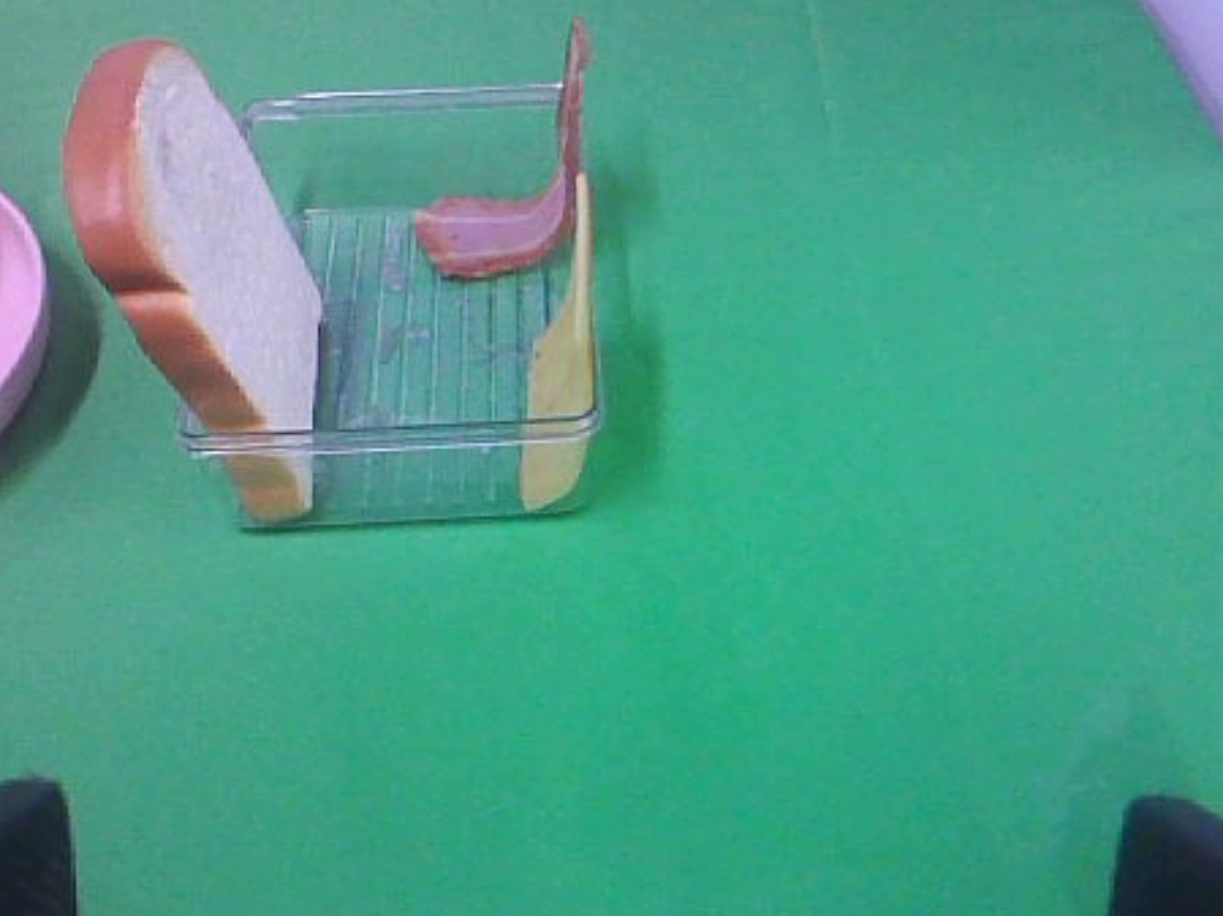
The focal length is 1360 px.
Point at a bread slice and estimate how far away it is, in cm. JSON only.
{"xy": [180, 229], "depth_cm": 39.1}
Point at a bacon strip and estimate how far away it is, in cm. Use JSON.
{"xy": [471, 235], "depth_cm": 54.0}
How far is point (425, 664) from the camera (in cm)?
42.0
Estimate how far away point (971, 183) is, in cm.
57.0
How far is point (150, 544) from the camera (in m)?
0.453
